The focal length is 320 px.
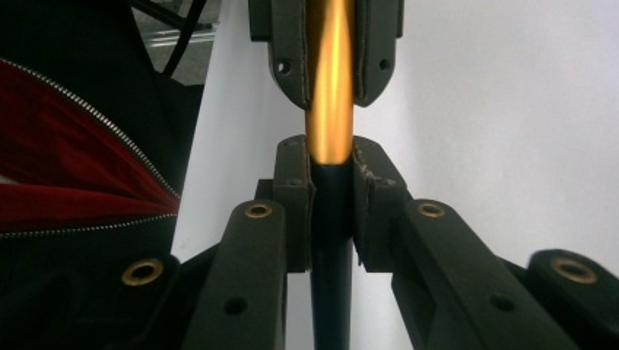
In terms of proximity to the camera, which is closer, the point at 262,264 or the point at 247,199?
the point at 262,264

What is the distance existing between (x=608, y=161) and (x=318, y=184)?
0.168 meters

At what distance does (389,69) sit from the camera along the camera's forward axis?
0.289 ft

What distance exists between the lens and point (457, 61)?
20.4cm

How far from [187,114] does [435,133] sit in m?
0.202

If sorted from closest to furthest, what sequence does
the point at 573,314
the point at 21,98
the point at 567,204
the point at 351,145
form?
the point at 573,314
the point at 351,145
the point at 567,204
the point at 21,98

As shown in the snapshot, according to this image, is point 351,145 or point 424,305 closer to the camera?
point 424,305

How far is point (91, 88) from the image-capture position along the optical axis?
0.221 m

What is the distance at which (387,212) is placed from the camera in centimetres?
7.9

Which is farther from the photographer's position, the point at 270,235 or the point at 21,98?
the point at 21,98

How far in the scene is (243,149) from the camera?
19.8cm

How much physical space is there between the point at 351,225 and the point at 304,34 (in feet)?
0.182

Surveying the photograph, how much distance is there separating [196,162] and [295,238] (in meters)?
0.139

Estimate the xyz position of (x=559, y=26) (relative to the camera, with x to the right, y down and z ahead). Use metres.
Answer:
(0.163, -0.096, 0.204)

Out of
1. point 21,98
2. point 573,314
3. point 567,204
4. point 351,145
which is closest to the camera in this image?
point 573,314

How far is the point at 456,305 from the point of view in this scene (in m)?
0.049

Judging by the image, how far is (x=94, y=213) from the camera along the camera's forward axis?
0.640 ft

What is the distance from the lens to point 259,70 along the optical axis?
225 millimetres

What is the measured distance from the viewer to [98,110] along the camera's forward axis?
0.217m

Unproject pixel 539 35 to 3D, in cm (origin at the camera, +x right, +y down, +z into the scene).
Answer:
(14.9, -9.0, 20.4)

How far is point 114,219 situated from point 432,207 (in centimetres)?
20.0

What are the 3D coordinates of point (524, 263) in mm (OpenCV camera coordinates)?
(102, 42, 148)

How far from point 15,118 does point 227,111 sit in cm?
12.4
